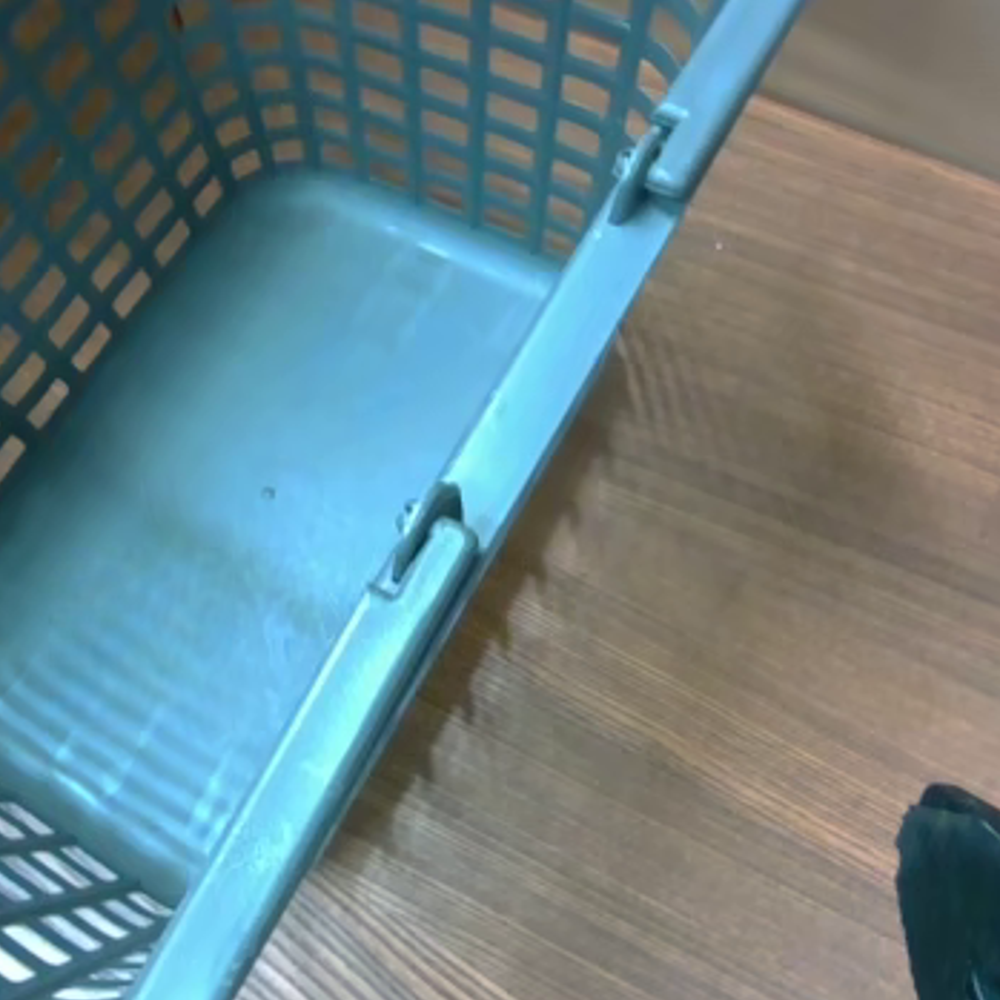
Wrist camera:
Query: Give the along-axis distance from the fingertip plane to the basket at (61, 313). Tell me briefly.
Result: Something like 0.375 m.
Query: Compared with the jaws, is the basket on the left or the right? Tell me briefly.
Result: I'd say left.
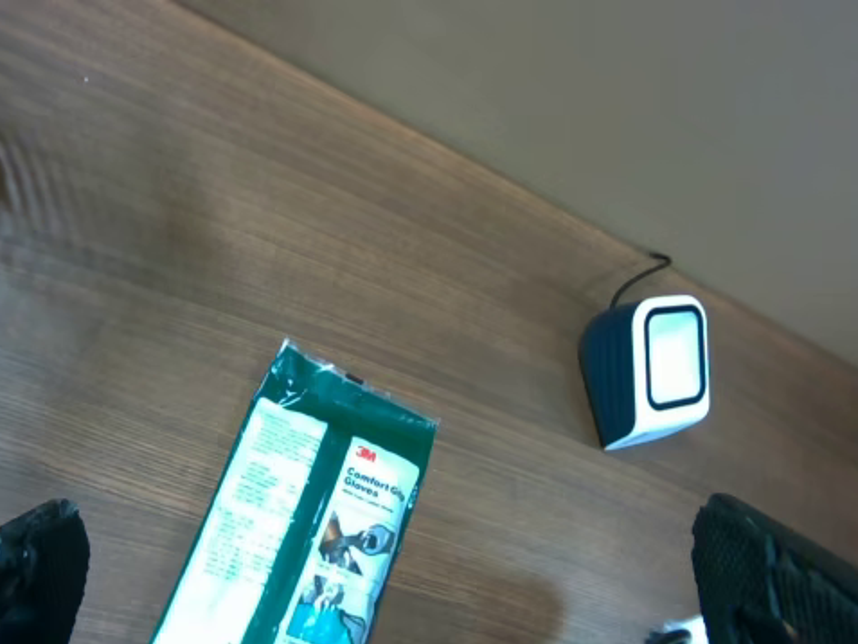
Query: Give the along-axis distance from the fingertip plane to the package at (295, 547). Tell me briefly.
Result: Something like 0.208 m.
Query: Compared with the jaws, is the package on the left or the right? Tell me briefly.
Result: I'd say left.
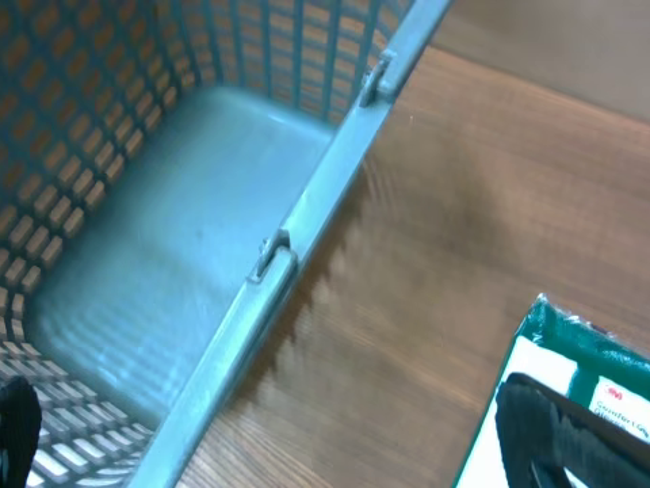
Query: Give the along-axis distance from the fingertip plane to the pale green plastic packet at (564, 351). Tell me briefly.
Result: Something like 0.258 m.
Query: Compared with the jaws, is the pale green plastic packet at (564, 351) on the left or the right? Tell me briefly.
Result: I'd say right.
